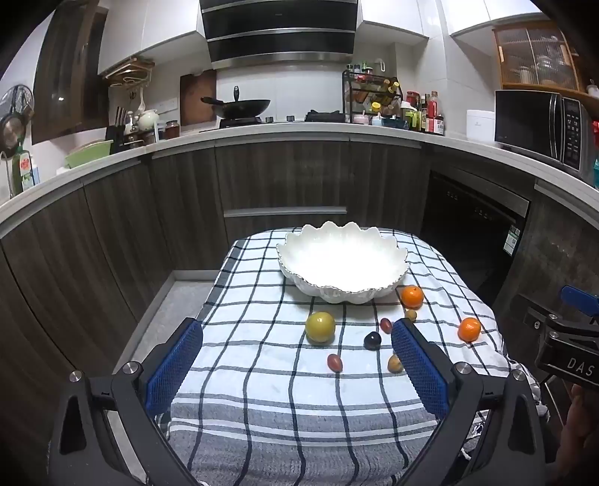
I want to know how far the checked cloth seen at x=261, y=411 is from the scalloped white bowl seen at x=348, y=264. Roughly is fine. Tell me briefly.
Close to 384 mm.
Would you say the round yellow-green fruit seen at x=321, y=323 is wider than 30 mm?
yes
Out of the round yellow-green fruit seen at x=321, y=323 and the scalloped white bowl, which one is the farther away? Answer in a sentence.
The scalloped white bowl is farther.
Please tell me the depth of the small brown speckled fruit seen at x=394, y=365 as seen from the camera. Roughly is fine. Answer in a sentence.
I'd estimate 281 mm.
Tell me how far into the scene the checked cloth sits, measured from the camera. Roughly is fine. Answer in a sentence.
That's 244 mm.
